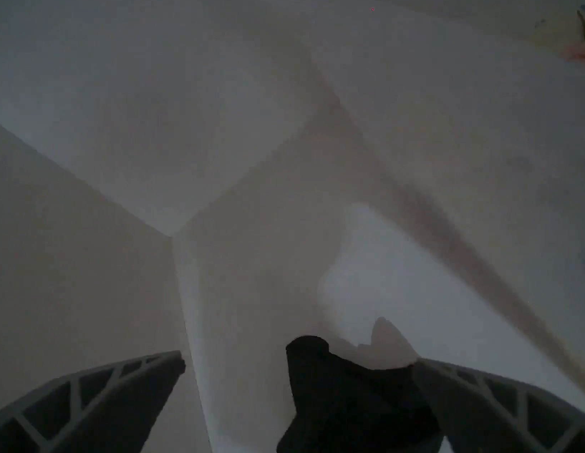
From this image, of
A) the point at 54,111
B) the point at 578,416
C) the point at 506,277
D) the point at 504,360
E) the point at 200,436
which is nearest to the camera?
the point at 578,416

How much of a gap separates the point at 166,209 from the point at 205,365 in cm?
22.5

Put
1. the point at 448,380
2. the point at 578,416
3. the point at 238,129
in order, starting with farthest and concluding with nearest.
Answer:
the point at 238,129 → the point at 448,380 → the point at 578,416

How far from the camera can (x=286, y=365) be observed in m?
0.308

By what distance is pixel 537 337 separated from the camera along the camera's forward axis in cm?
21.1

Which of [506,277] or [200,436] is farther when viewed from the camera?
[200,436]

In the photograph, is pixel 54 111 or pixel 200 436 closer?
pixel 200 436

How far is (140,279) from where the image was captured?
0.394 metres

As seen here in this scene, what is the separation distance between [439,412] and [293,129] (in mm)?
419

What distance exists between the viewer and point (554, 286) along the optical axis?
0.220 m

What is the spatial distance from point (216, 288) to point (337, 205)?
0.175 meters

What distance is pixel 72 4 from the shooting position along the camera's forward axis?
0.295m

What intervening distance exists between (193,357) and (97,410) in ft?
1.114

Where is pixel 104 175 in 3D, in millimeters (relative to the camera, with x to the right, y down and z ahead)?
(-227, -64, 413)

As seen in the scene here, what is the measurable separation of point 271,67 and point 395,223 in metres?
0.233

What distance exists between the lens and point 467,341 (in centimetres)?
23.5

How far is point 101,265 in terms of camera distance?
350 millimetres

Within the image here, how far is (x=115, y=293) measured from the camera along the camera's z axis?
0.343m

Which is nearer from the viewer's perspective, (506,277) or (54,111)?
(506,277)

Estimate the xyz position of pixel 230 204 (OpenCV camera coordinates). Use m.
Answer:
(-0.084, -0.032, 0.476)

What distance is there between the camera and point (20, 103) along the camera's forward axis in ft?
1.071

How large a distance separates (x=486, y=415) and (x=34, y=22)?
0.431 metres

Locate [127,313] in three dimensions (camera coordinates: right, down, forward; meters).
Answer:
(-0.168, 0.086, 0.341)
